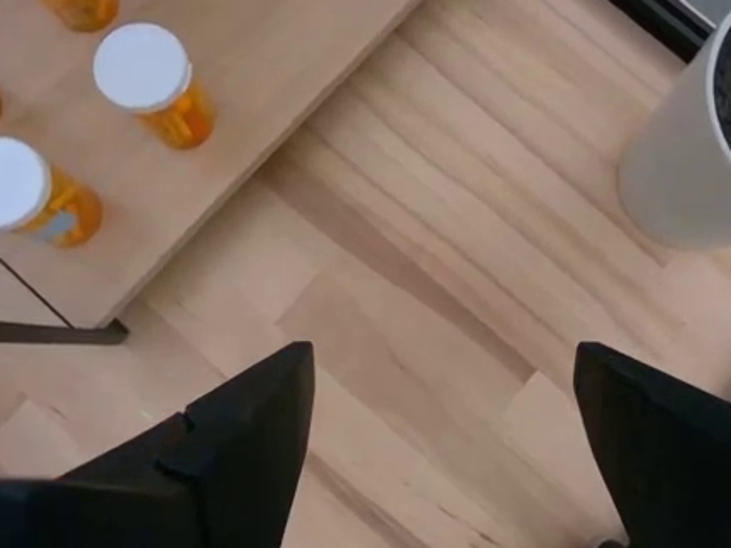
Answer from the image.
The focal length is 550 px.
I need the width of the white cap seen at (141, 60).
Around 48mm across.
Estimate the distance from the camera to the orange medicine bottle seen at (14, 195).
About 261mm from the camera.
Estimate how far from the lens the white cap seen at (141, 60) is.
273mm, roughly.
